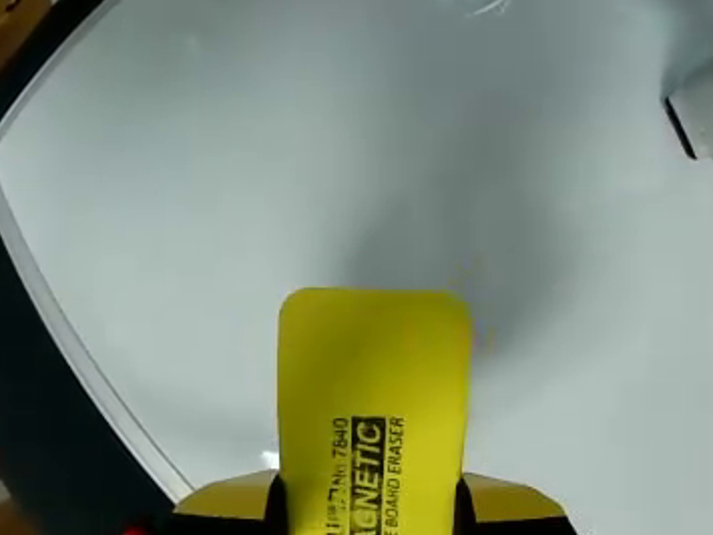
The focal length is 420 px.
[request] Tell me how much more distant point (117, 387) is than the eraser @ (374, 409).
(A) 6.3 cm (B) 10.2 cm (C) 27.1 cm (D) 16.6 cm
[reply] (B) 10.2 cm
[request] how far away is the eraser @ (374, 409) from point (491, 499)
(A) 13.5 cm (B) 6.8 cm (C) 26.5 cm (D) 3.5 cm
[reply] (D) 3.5 cm
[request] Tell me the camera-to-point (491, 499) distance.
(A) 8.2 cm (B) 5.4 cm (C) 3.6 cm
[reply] (A) 8.2 cm
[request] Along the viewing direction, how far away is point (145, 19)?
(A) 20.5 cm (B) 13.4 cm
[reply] (A) 20.5 cm
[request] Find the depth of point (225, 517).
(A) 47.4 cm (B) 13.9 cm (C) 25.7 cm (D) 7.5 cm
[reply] (D) 7.5 cm
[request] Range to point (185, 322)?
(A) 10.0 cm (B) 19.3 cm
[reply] (B) 19.3 cm
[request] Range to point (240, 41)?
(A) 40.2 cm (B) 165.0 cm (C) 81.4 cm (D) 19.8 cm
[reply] (D) 19.8 cm
